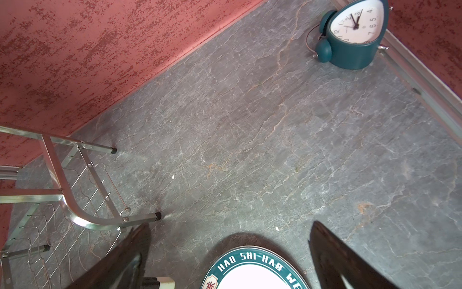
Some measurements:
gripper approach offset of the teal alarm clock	22.5 cm
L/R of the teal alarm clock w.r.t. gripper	right
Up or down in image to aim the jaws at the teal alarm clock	up
